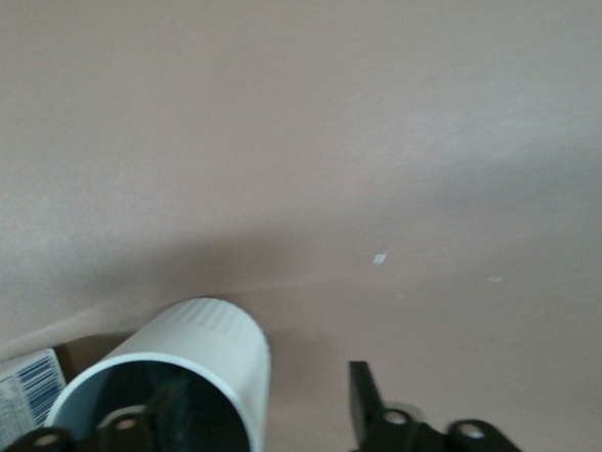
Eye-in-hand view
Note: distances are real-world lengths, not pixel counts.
As the crow flies, point (58,440) to point (301,326) is 6 inches.
Point (296,171) has a depth from the camera of 9 inches.
The Euclidean distance from point (296,171) to point (598,355) measures 8 inches.
